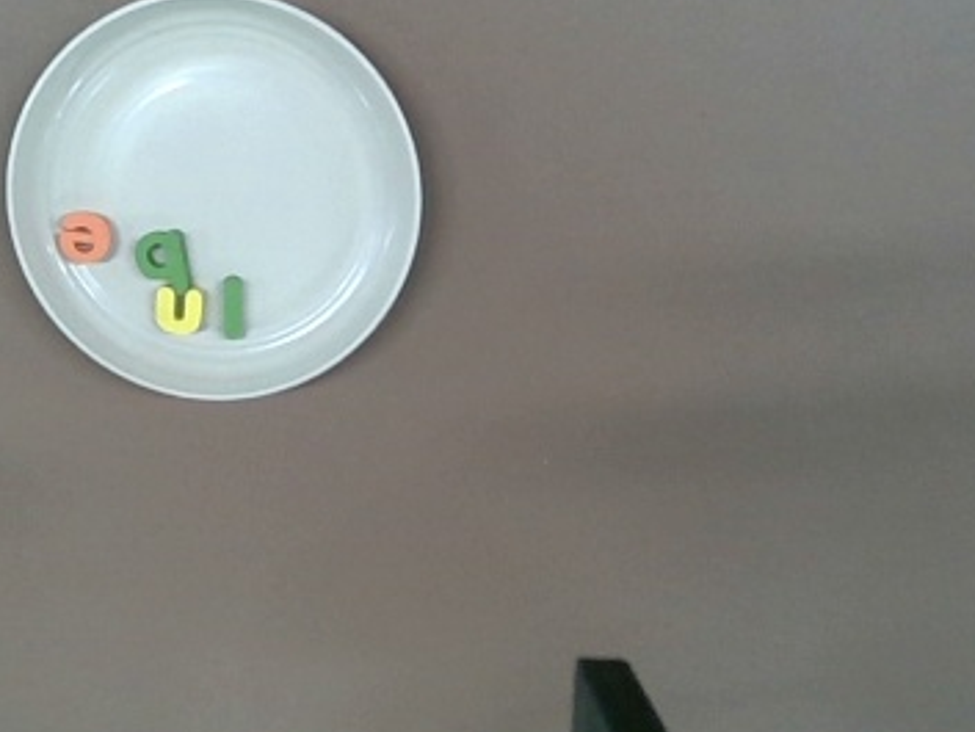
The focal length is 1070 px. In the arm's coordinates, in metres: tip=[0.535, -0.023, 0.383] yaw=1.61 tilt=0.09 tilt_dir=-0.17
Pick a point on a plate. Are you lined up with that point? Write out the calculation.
Plate: at (236, 150)
Spot straight below the gripper: (322, 257)
Gap right in the image ≈ -0.042 m
Gap up in the image ≈ 0.055 m
Image right, in the arm's axes = (cos(yaw), sin(yaw)) = (cos(1.61), sin(1.61)) = (-0.039, 0.999)
Image up, in the arm's axes = (-sin(yaw), cos(yaw)) = (-0.999, -0.039)
Move = gap right × image right + gap up × image up = -0.042 × (-0.039, 0.999) + 0.055 × (-0.999, -0.039) = (-0.053, -0.044) m
New position = tip + move = (0.535, -0.023) + (-0.053, -0.044) = (0.482, -0.067) m
Distance to move = √((-0.053)² + (-0.044)²) = 0.069 m
Lined up (within 0.02 m)? 0.069 ≥ 0.02, so no
